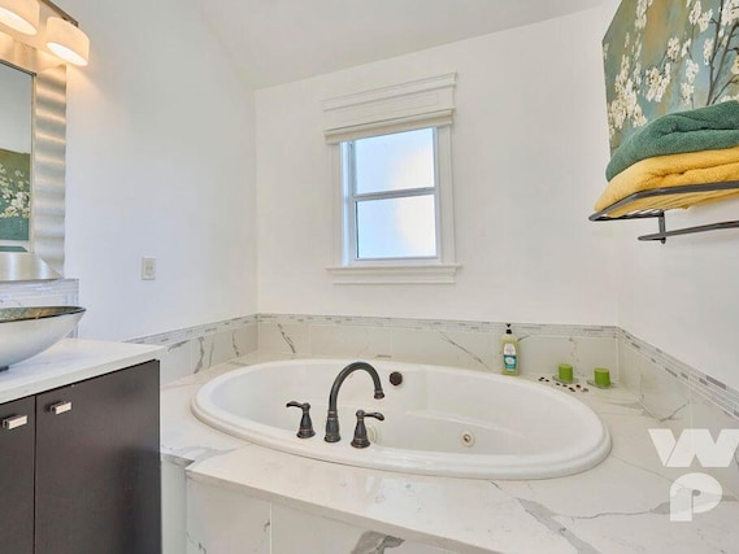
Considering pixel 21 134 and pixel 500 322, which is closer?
pixel 21 134

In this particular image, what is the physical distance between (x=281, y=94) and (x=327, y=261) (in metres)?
1.19

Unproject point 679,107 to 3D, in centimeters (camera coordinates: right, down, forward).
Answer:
(87, -48, 101)

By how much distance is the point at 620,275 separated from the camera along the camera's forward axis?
1.71m

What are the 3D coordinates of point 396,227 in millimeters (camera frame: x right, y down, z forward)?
(168, -308, 2210)

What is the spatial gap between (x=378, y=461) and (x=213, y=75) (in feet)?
7.36

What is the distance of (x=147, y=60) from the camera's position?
1.68m

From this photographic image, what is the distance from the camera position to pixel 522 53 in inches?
74.1

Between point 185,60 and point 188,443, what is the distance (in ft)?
6.27

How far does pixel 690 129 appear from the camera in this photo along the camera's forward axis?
790mm

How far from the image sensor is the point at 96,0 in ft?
4.83

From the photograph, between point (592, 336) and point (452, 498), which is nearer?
point (452, 498)

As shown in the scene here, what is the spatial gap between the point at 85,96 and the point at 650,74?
2.10 m

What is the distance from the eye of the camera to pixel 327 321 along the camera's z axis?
2.24 m

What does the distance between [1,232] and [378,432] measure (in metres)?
1.72

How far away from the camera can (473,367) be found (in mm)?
1954

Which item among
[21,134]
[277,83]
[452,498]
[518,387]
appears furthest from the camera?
[277,83]

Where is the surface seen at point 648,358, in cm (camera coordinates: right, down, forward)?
(108, 32, 139)

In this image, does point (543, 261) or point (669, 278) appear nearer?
point (669, 278)

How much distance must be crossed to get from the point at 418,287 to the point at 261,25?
5.87 ft

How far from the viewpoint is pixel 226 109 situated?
7.13ft

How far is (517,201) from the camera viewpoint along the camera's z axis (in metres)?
1.89

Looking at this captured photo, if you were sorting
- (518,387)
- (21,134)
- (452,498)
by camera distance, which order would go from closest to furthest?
1. (452,498)
2. (21,134)
3. (518,387)
